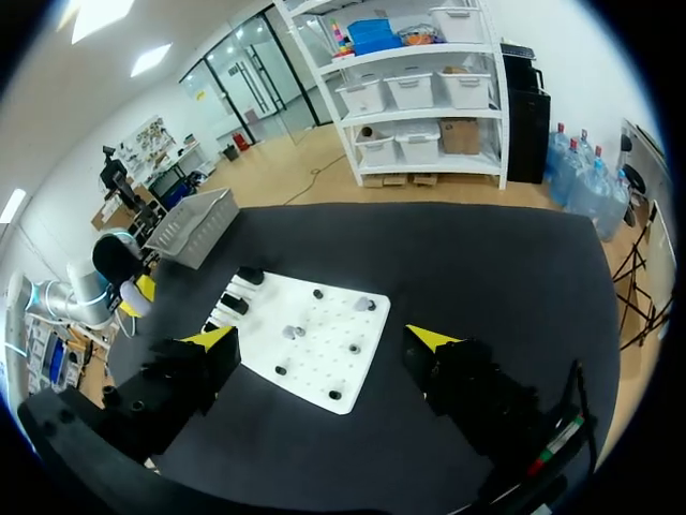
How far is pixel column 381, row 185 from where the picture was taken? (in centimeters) Pixel column 381, row 185 sits about 167.2 cm away.
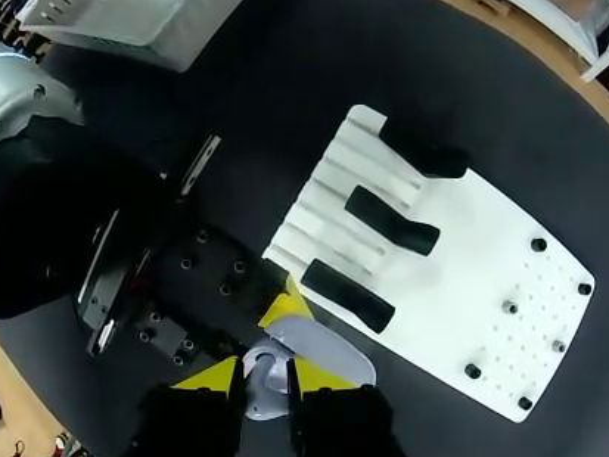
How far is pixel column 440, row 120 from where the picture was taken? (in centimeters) Pixel column 440, row 120 sits about 24.1 cm away.
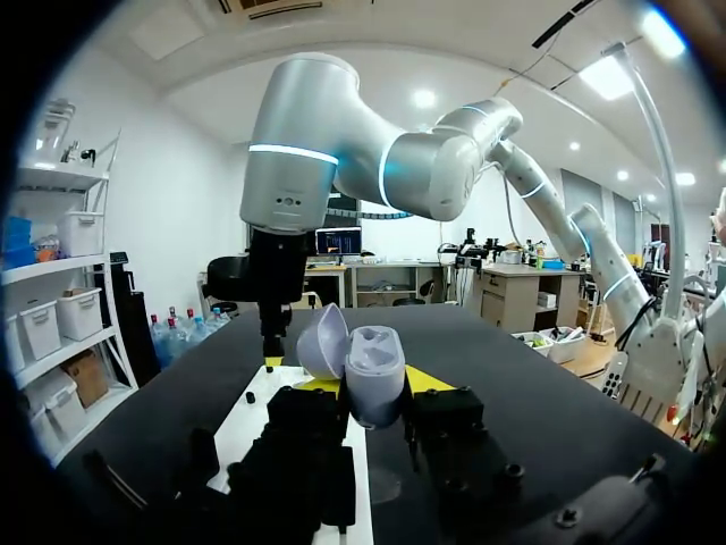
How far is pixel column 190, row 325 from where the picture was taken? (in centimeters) Pixel column 190, row 325 sits about 138.7 cm away.
